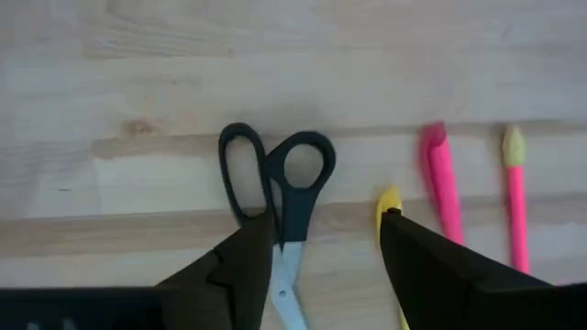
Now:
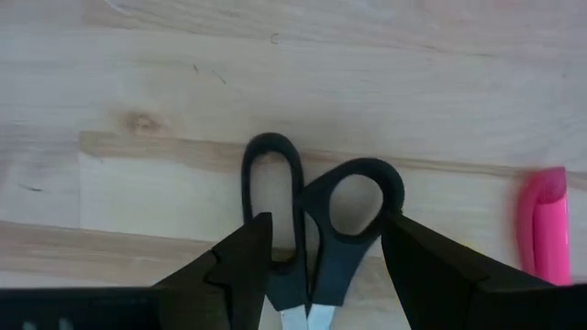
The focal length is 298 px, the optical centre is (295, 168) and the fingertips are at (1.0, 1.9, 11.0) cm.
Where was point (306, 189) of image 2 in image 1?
[267, 159]
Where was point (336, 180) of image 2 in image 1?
[287, 149]
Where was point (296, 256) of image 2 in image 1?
[267, 210]
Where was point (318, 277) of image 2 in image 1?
[285, 223]
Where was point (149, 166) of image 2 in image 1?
[149, 160]
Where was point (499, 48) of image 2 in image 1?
[391, 40]
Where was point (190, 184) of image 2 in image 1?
[182, 169]
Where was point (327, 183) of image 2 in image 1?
[282, 153]
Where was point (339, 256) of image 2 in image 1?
[298, 205]
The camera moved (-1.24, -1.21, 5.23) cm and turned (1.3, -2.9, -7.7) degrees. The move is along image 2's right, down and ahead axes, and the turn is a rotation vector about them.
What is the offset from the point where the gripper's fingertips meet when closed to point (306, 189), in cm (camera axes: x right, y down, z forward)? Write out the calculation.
In image 1: (267, 159)
Lens distortion: small
Corrected for the turn = (267, 159) rotated by (-1.3, 2.9, 7.7) degrees = (283, 163)
Parallax in y = 163 − 189 = -26 px
Pixels from centre = 163 − 168 = -5 px
Depth = (focal length × move down − pixels from centre × move ahead) ÷ parallax = (298 × (-1.21) − (-5) × 5.23) ÷ (-26) = (-360.58 − (-26.15)) ÷ (-26) = -334.43 ÷ (-26) = 12.9 cm
Right of the camera = (x − centre x) × depth ÷ focal length = (306 − 295) × 12.9 ÷ 298 = 0.5 cm
Down from the camera = (y − centre y) × depth ÷ focal length = (189 − 168) × 12.9 ÷ 298 = 0.9 cm
From the fingertips = (right, down, depth) − fingertips = (0.5, 0.9, 12.9) − (1.0, 1.9, 11.0) = (-0.5, -1.0, 1.9) cm
Between the fingers? no
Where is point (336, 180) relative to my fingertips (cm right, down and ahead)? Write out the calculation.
In image 1: (287, 149)
Lens distortion: small
Corrected for the turn = (287, 149) rotated by (-1.3, 2.9, 7.7) degrees = (304, 156)
Parallax in x = 304 − 336 = -32 px
Pixels from centre = 304 − 295 = 9 px
Depth = (focal length × move right − pixels from centre × move ahead) ÷ parallax = (298 × (-1.24) − 9 × 5.23) ÷ (-32) = (-369.52 − 47.07) ÷ (-32) = -416.59 ÷ (-32) = 13.0 cm
Right of the camera = (x − centre x) × depth ÷ focal length = (336 − 295) × 13.0 ÷ 298 = 1.8 cm
Down from the camera = (y − centre y) × depth ÷ focal length = (180 − 168) × 13.0 ÷ 298 = 0.5 cm
From the fingertips = (right, down, depth) − fingertips = (1.8, 0.5, 13.0) − (1.0, 1.9, 11.0) = (0.8, -1.4, 2.0) cm
Between the fingers? no
